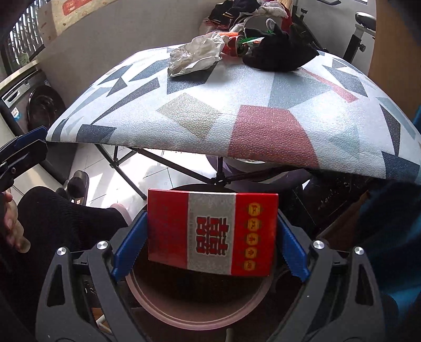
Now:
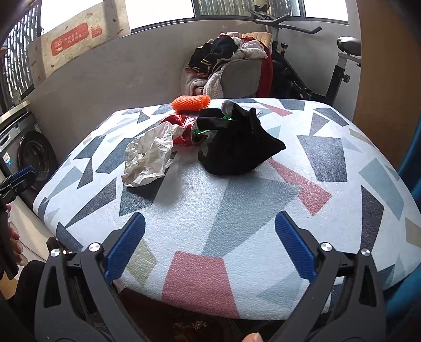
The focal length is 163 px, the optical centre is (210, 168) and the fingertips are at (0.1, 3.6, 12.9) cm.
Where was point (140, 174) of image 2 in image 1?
[191, 63]
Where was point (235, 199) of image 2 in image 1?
[284, 82]
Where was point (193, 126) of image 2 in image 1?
[239, 38]
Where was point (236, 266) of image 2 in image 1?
[302, 116]
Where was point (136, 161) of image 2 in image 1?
[185, 56]
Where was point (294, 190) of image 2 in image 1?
[329, 87]
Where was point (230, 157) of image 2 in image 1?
[275, 57]
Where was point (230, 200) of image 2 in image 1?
[280, 81]
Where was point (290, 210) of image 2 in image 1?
[330, 95]
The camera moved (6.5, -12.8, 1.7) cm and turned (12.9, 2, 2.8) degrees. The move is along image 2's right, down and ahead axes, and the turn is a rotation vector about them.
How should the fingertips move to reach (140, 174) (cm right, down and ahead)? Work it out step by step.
Same point in image 1: (191, 63)
Lens distortion: too large to triangulate
Depth ~ 25.2 cm
Right of the camera ~ -11.7 cm
Down from the camera ~ 0.9 cm
From the fingertips = (right, down, depth) - fingertips = (-11.7, 0.9, 25.2) - (0.1, 3.6, 12.9) = (-11.8, -2.7, 12.3) cm
Would the fingertips close on that exact spot? no
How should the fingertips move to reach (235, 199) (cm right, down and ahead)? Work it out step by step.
Same point in image 1: (284, 82)
Lens distortion: too large to triangulate
Depth ~ 21.2 cm
Right of the camera ~ 3.3 cm
Down from the camera ~ 4.2 cm
From the fingertips = (right, down, depth) - fingertips = (3.3, 4.2, 21.2) - (0.1, 3.6, 12.9) = (3.2, 0.6, 8.3) cm
Would the fingertips close on that exact spot? no
